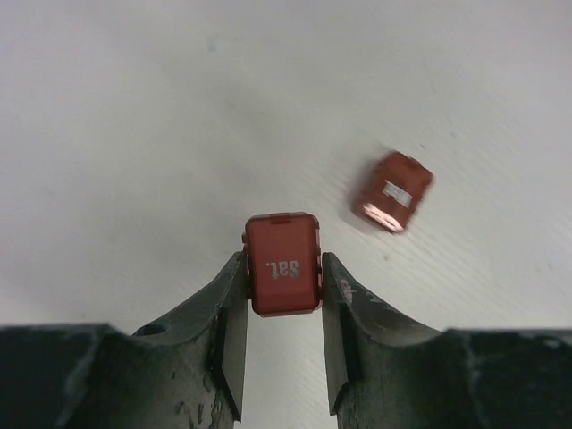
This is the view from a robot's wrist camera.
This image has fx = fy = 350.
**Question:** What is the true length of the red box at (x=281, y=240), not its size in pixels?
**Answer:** 3.8 centimetres

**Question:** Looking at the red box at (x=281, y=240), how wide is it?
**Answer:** 2.7 centimetres

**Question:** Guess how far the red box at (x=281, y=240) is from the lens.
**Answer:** 13.2 centimetres

